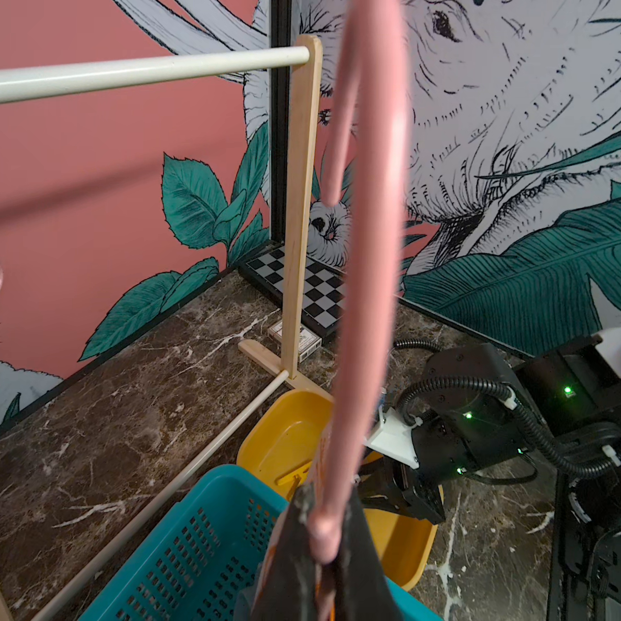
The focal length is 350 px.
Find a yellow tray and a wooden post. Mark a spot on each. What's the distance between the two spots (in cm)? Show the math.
Yellow tray: pixel (279, 445), depth ≈ 51.5 cm
Wooden post: pixel (306, 74), depth ≈ 32.9 cm
Difference across the image ≈ 40.3 cm
Depth difference = 51.5 − 32.9 = 18.6 cm
Straight-line distance = √(difference across the image² + depth difference²) = √(40.3² + 18.6²) = 44.4 cm
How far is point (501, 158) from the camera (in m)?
0.614
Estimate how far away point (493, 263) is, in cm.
70.5
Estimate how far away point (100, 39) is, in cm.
47.7
